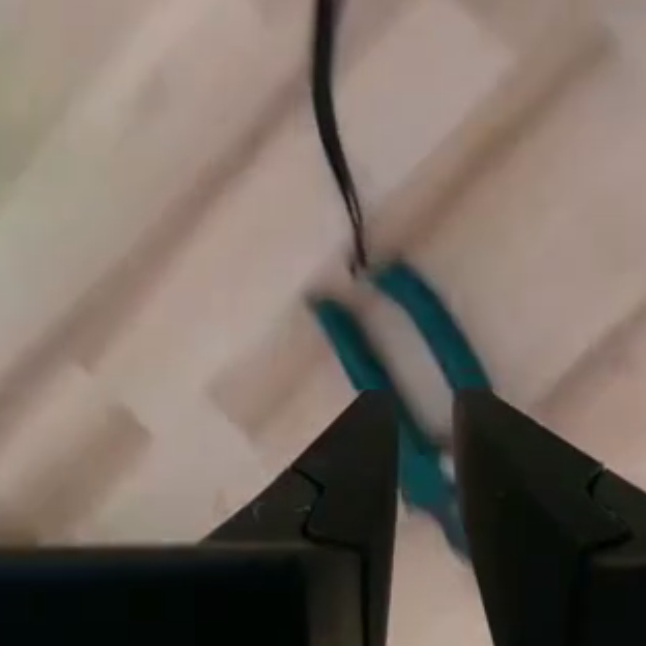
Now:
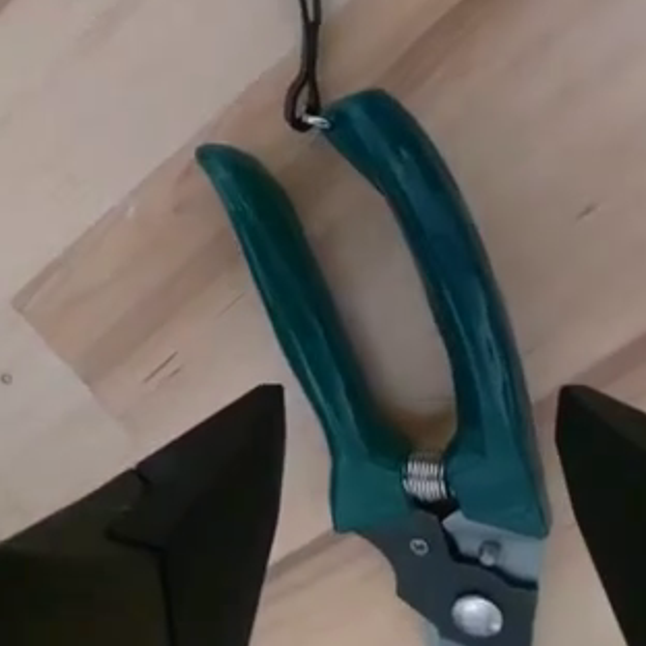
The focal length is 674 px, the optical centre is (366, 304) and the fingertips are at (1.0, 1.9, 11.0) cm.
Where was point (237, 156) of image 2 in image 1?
[323, 298]
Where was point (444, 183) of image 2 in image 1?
[440, 303]
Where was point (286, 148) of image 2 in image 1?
[351, 290]
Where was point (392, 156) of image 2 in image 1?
[411, 295]
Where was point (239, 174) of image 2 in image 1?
[326, 307]
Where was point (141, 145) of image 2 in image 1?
[269, 296]
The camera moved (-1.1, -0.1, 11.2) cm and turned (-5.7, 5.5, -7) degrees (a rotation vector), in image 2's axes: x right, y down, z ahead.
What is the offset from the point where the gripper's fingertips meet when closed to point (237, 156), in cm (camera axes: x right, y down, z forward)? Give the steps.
Same point in image 1: (323, 298)
Lens distortion: small
Corrected for the turn = (323, 298) rotated by (5.7, -5.5, 7) degrees = (262, 221)
Shift in y = 221 - 156 = 65 px
Pixels from centre = 221 - 304 = -83 px
Depth = (focal length * move down - pixels from centre * move ahead) / shift = (674 * (-0.1) - (-83) * 11.2) / 65 = (-67.4 - (-929.6)) / 65 = 862.2 / 65 = 13.3 cm
Right of the camera = (x - centre x) * depth / focal length = (237 - 366) * 13.3 / 674 = -2.5 cm
Down from the camera = (y - centre y) * depth / focal length = (156 - 304) * 13.3 / 674 = -2.9 cm
Offset = (right, down, depth) - fingertips = (-2.5, -2.9, 13.3) - (1.0, 1.9, 11.0) = (-3.5, -4.8, 2.3) cm
Would closing now pinch that exact spot? no
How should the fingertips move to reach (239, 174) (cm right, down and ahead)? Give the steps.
Same point in image 1: (326, 307)
Lens distortion: small
Corrected for the turn = (326, 307) rotated by (5.7, -5.5, 7) degrees = (264, 231)
Shift in y = 231 - 174 = 57 px
Pixels from centre = 231 - 304 = -73 px
Depth = (focal length * move down - pixels from centre * move ahead) / shift = (674 * (-0.1) - (-73) * 11.2) / 57 = (-67.4 - (-817.6)) / 57 = 750.2 / 57 = 13.2 cm
Right of the camera = (x - centre x) * depth / focal length = (239 - 366) * 13.2 / 674 = -2.5 cm
Down from the camera = (y - centre y) * depth / focal length = (174 - 304) * 13.2 / 674 = -2.5 cm
Offset = (right, down, depth) - fingertips = (-2.5, -2.5, 13.2) - (1.0, 1.9, 11.0) = (-3.5, -4.4, 2.2) cm
Would closing now pinch that exact spot? no
